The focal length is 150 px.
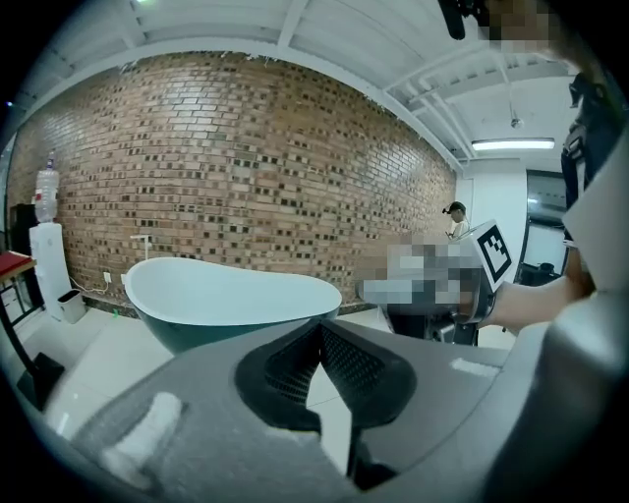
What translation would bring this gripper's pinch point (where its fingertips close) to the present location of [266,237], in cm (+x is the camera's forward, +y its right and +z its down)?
(99.5, -39.7, -13.5)

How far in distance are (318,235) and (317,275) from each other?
37.9cm

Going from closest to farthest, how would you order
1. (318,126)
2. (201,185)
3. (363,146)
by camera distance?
(201,185) < (318,126) < (363,146)

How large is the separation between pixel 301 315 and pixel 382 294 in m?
0.65

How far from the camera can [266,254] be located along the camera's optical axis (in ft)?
3.73

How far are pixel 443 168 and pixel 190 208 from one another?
335.9 cm

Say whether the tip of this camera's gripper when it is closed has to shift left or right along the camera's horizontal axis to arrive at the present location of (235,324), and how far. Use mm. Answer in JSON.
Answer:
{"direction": "left", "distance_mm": 326}

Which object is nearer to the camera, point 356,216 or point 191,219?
point 191,219

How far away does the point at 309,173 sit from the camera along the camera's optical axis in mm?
1110

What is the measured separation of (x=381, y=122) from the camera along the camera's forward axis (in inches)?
49.01

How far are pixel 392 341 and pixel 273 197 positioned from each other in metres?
1.14

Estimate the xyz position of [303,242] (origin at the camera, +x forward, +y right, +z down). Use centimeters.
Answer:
(123.0, -11.9, -4.8)

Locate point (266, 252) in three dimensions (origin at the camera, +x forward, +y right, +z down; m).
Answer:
(1.132, -0.399, 0.040)

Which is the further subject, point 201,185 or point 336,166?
point 336,166

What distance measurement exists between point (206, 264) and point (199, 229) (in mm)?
261

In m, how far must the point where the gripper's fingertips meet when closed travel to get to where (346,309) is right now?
1.68

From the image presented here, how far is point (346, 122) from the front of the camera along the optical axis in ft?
3.65

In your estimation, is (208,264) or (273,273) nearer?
(208,264)

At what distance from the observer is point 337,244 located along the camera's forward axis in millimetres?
1366

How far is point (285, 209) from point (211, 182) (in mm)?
576

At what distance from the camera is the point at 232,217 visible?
3.194 ft

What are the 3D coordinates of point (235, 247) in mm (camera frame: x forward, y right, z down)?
(1027, -614, -6)

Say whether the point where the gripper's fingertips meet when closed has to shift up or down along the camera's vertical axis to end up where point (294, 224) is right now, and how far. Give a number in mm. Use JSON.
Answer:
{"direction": "up", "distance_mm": 241}

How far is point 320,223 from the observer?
125.3cm

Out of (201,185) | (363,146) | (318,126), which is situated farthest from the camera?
(363,146)

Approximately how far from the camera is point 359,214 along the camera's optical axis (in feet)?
4.55

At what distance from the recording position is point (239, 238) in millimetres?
1025
